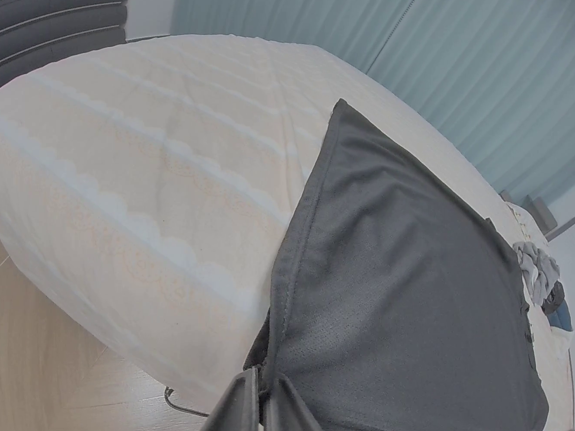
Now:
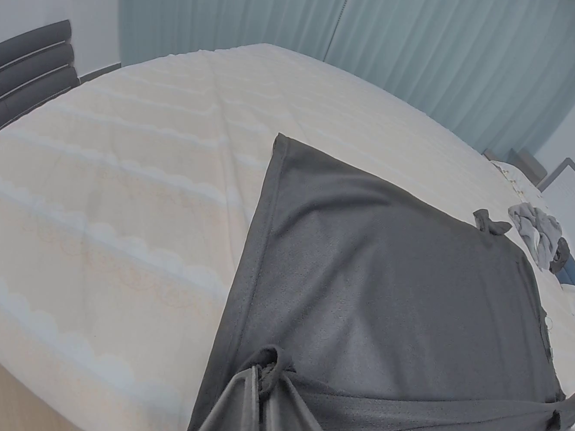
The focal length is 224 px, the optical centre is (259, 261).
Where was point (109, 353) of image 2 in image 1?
[175, 236]
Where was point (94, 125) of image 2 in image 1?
[168, 71]
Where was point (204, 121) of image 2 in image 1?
[265, 94]
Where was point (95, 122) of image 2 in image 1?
[169, 69]
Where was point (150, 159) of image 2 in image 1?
[221, 108]
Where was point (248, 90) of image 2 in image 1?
[301, 81]
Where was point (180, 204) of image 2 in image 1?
[248, 145]
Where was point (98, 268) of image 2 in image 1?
[175, 171]
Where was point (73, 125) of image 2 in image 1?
[148, 66]
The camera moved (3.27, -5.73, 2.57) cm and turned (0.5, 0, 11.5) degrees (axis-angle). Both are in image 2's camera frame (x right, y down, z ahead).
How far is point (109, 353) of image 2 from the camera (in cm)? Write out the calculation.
In image 1: (175, 236)
Lens distortion: too large to triangulate
Estimated depth ≈ 11.0 cm
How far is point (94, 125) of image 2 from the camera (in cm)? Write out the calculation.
In image 1: (168, 71)
Lens distortion: too large to triangulate
Estimated depth ≈ 21.4 cm
